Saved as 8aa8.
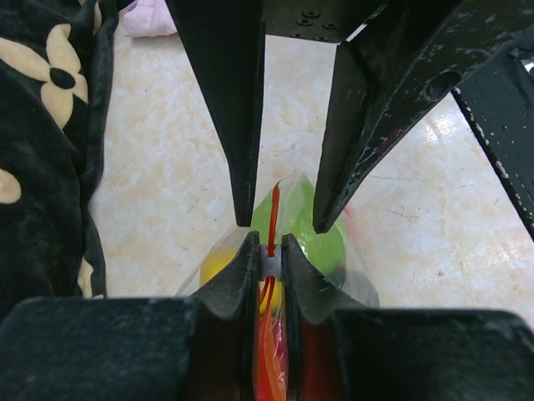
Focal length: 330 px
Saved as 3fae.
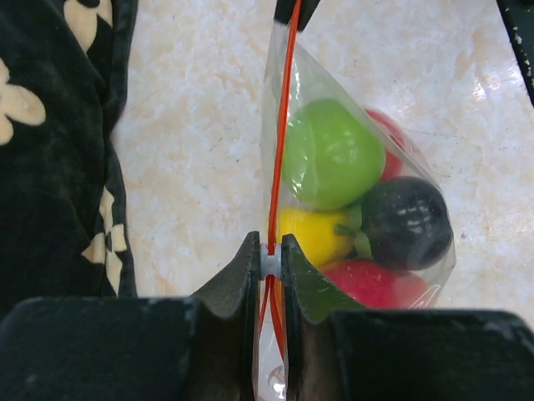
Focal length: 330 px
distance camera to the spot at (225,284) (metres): 0.089
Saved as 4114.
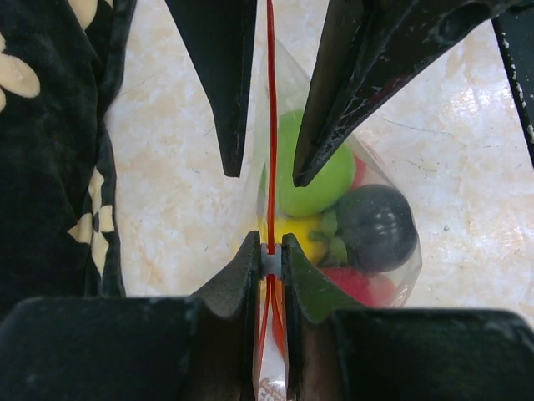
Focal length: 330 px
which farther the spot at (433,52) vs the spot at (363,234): spot at (363,234)
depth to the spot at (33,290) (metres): 0.401
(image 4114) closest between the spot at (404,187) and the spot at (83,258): spot at (404,187)
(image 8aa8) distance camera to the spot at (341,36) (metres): 0.125
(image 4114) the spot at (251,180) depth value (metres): 0.400
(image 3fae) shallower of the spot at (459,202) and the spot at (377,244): spot at (377,244)
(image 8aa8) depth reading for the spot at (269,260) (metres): 0.131
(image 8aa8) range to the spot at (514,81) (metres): 0.320
